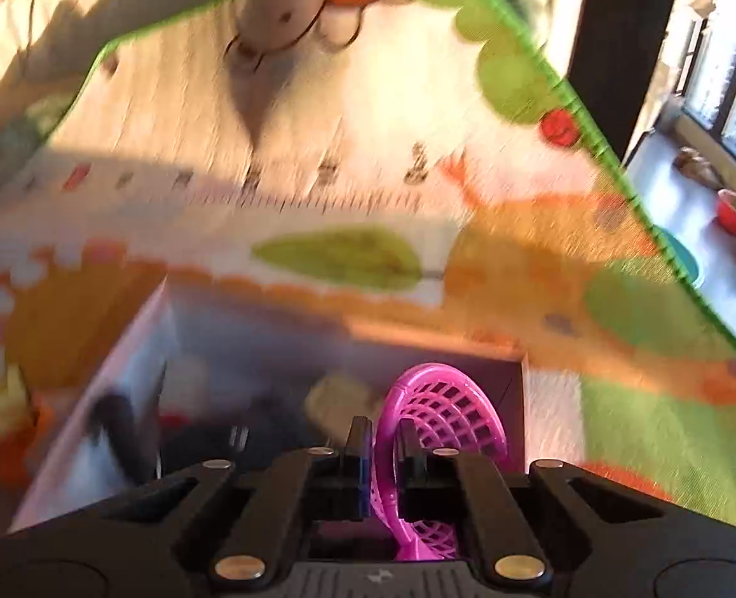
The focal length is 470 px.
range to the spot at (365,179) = 0.50 m
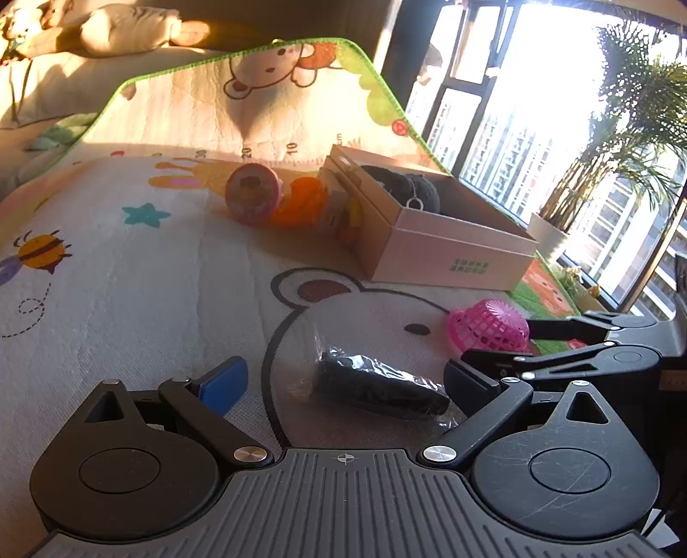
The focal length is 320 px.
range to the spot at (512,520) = 0.04 m
